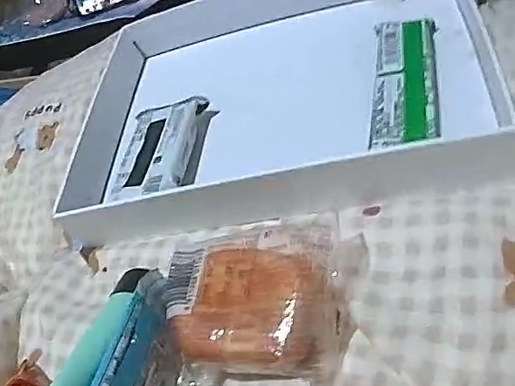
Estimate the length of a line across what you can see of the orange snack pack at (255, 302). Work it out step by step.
Actual size ~ 8.0 cm
Edge pixels: (167, 302), (346, 302)
Apparent size = 346 - 167 = 179 px
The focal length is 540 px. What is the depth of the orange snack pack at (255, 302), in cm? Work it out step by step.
Distance = focal length * actual size / apparent size = 540 * 8.0 / 179 = 24.1 cm
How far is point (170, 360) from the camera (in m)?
0.25
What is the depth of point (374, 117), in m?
0.28
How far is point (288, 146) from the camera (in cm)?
30.3
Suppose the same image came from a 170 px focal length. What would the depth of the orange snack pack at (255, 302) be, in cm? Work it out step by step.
Distance = focal length * actual size / apparent size = 170 * 8.0 / 179 = 7.6 cm
